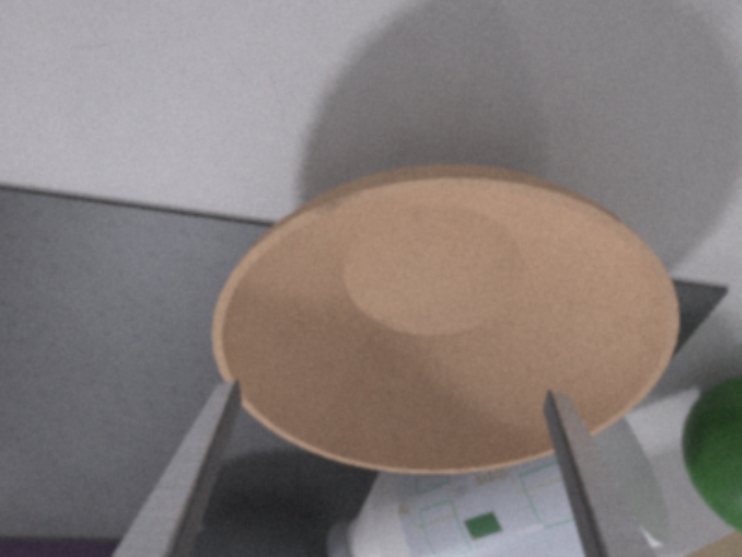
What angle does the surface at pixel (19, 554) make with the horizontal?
About 90°

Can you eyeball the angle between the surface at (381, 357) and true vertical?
About 52°

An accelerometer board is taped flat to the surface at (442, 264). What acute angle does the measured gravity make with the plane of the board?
About 90°

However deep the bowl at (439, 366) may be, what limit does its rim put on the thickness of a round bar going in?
About 13.0 cm

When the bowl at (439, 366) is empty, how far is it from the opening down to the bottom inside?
About 3.9 cm

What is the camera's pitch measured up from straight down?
About 44°

